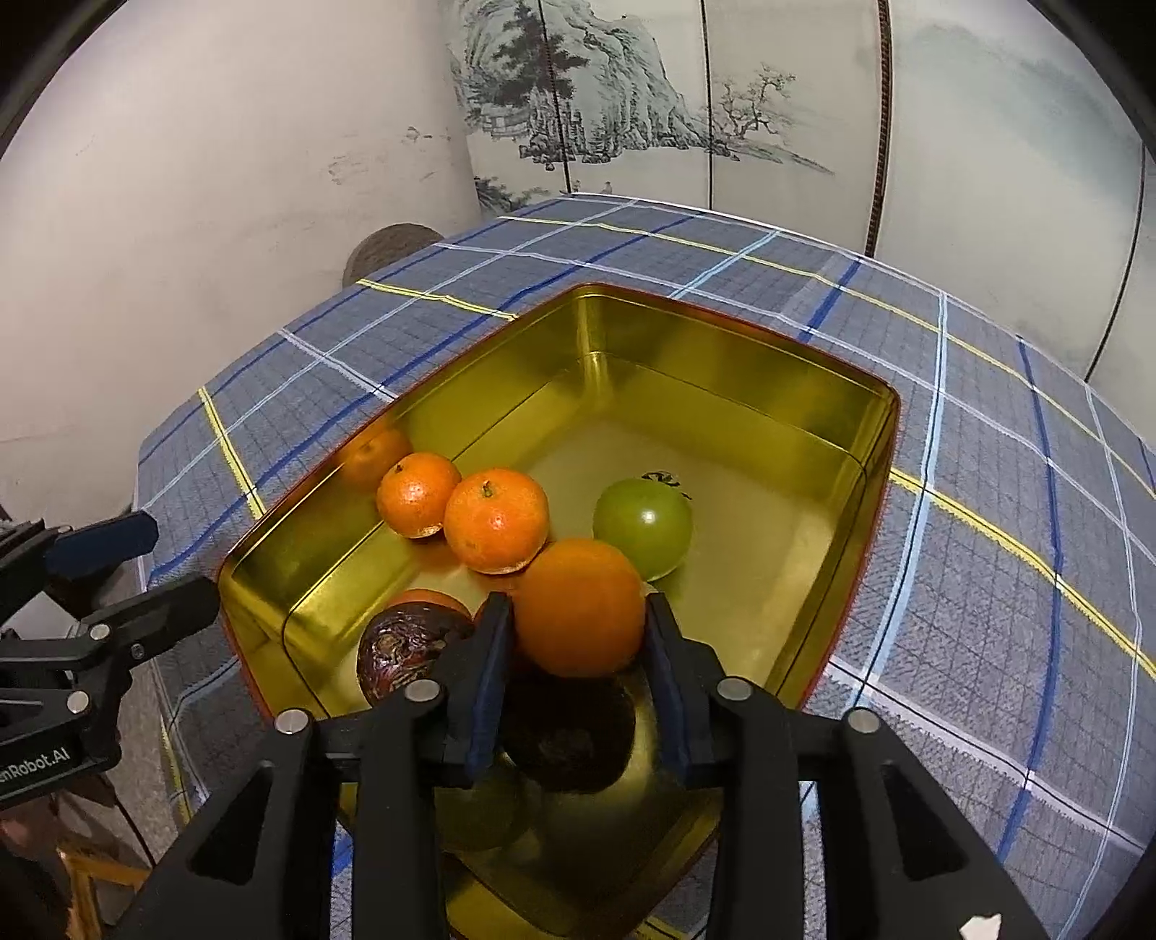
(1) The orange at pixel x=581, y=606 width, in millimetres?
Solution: 31 mm
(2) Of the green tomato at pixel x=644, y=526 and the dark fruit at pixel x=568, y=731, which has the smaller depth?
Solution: the dark fruit
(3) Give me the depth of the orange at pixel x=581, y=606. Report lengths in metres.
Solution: 0.096 m
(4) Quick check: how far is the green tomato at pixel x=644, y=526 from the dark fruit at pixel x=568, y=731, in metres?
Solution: 0.068 m
